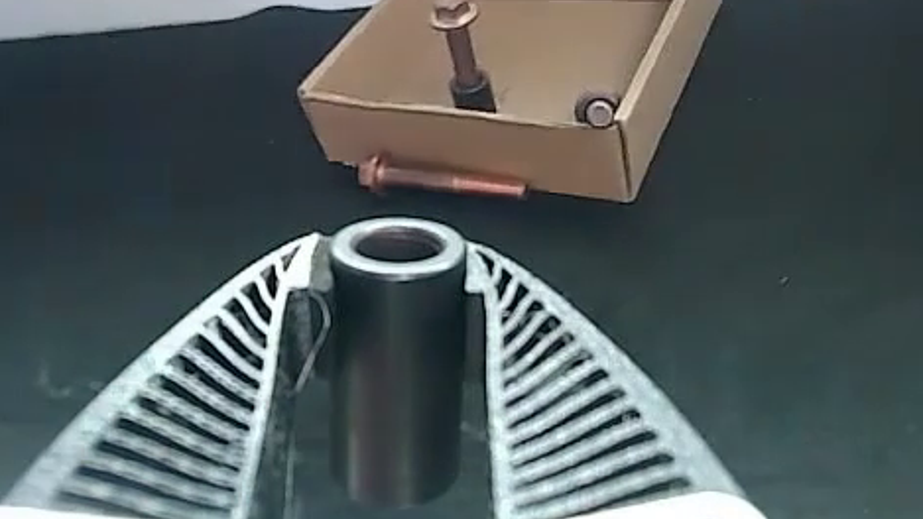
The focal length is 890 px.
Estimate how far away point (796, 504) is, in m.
0.24
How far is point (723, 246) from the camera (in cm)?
32.3
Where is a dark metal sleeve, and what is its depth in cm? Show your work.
Location: (398, 268)
Edge pixels: (398, 219), (398, 506)
Apparent size = 506 - 219 = 287 px
True size ~ 4.1 cm
Depth = focal length * true size / apparent size = 890 * 4.1 / 287 = 12.7 cm
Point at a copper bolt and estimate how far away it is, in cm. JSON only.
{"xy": [376, 173], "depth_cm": 40.0}
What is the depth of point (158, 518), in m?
0.08
